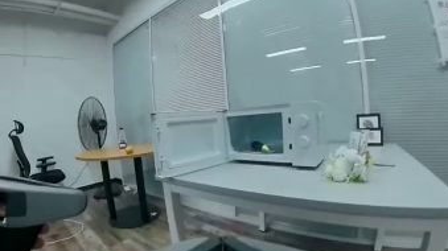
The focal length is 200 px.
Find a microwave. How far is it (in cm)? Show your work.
Pixel: (284, 134)
Opposite edges: (155, 145), (320, 133)
Size in the image = sqrt((320 - 155)^2 + (145 - 133)^2) = 165 px
Real size ≈ 59.6 cm
Depth = focal length * real size / size in the image = 200 * 59.6 / 165 = 72.2 cm
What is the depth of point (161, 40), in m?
2.15
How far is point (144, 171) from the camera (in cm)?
256.5
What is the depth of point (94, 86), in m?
2.74
